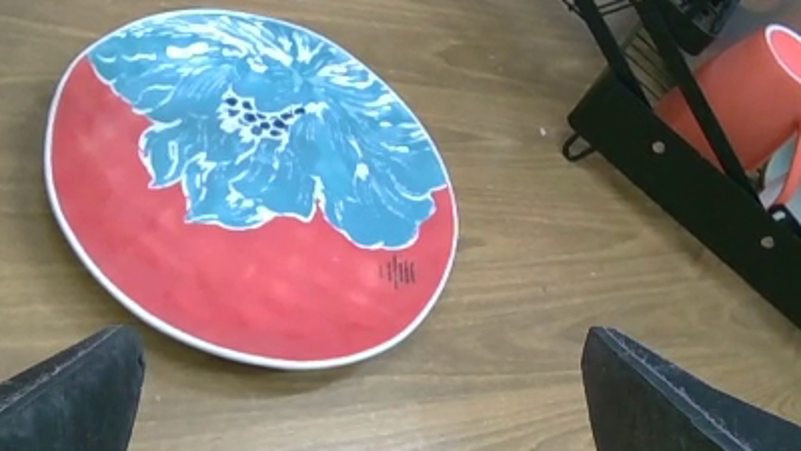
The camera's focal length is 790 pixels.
Query: Where would you grab the orange mug, its right or left side, to pull it out toward the nearest side edge of the image?
Result: Right
Query: If this photo were cut into a left photo and a right photo, which one, left or right, would the patterned plate located at (x=243, y=185) mostly be missing from?
Result: Right
Query: If only the left half of the picture were blacked out, would the orange mug be mostly blacked out too?
Result: No
Query: If this image were displayed mirrored, would the part of the patterned plate located at (x=243, y=185) show up on the right or left half?
Result: Right
